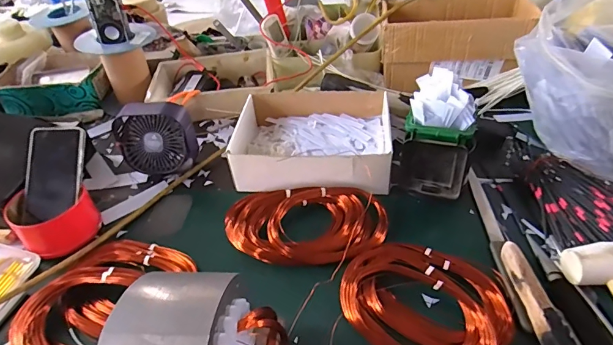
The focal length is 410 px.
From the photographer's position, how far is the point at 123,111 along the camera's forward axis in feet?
2.149

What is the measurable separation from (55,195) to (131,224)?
0.364ft

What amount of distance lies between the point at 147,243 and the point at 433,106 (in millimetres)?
434

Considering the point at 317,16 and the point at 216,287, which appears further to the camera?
the point at 317,16

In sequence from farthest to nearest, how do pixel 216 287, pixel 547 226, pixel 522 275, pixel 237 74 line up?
pixel 237 74 → pixel 547 226 → pixel 522 275 → pixel 216 287

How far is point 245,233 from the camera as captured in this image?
1.839 feet

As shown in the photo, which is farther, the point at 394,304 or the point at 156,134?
the point at 156,134

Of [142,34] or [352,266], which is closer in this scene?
[352,266]

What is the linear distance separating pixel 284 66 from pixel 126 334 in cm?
66.8

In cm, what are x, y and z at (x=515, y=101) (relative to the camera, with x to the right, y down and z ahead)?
(39.1, -13.2, 75.8)

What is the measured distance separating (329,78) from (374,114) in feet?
0.333

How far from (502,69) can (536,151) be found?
0.219 m

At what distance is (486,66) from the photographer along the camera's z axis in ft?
2.505

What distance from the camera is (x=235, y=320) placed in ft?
0.999

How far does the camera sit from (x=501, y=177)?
63.3 centimetres

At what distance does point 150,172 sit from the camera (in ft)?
2.245

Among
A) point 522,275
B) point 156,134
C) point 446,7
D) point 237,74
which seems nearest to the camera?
point 522,275

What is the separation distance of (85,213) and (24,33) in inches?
24.84

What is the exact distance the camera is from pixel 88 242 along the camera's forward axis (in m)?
0.578

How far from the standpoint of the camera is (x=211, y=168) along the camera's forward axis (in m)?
0.703

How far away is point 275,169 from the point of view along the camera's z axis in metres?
0.591

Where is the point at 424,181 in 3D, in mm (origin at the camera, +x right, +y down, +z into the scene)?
(166, 12, 567)

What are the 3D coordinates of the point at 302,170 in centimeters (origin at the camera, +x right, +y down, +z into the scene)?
(-0.6, -0.3, 59.6)
